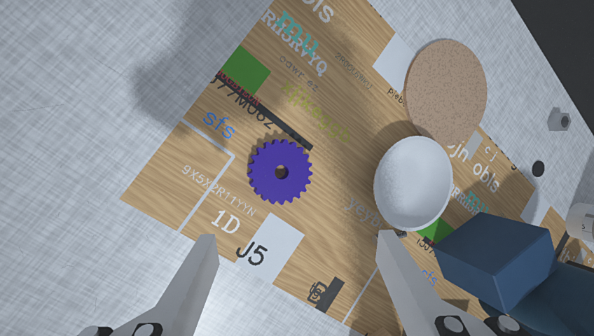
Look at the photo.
Camera distance of the coin at pixel (538,169) in m? Leave out the unit.

0.289

Compare the block at pixel (496,259) with the nut at pixel (559,122): which one is closer to the camera?

block

Tell me the distance from the camera to the coaster at pixel (445,92). [m] Leave out the unit.

0.238

Guess how far the bowl at pixel (413,183) is from the lens. [m] Leave out the unit.

0.236

Need the closer of the spot at (417,199) and the gear at pixel (291,174) to the camera.

gear at pixel (291,174)

Estimate the camera's range to the mug at pixel (556,304). [m] Leave out the unit.

0.207

